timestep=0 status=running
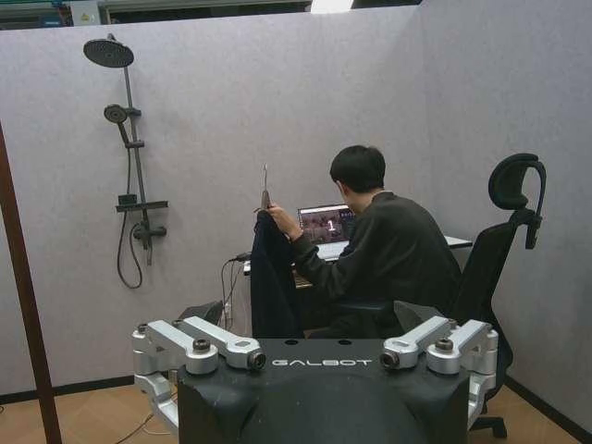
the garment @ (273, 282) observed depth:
3.4 ft.
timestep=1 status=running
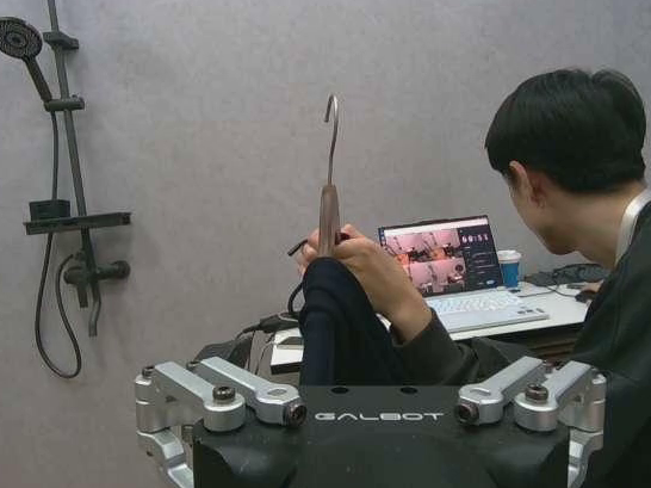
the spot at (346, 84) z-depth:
5.1 ft.
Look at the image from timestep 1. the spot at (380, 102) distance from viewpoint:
5.1 ft.
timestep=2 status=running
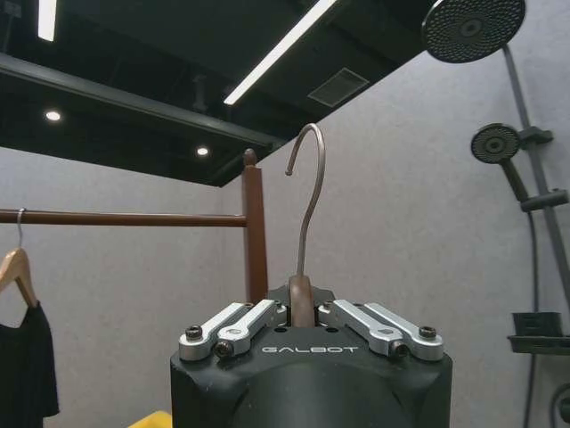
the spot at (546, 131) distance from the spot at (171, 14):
8.1 ft.
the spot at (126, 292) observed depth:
7.3 ft.
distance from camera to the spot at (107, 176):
7.6 ft.
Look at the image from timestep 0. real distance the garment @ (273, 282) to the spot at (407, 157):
5.5 ft.
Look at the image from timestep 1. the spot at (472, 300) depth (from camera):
4.4 ft.
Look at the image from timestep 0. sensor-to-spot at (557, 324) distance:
4.9 ft.
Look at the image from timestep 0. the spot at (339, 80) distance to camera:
7.5 ft.
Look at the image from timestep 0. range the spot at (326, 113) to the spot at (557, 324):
5.4 ft.
